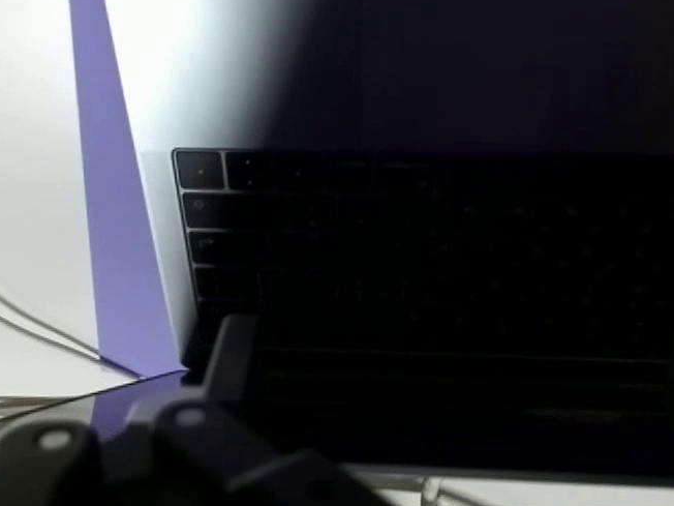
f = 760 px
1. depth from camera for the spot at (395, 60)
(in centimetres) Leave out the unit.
27.0
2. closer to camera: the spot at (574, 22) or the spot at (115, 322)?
spot at (574, 22)
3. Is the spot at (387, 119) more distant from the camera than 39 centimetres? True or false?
false
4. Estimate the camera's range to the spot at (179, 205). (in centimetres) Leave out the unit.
30.7
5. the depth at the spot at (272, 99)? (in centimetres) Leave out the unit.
28.1
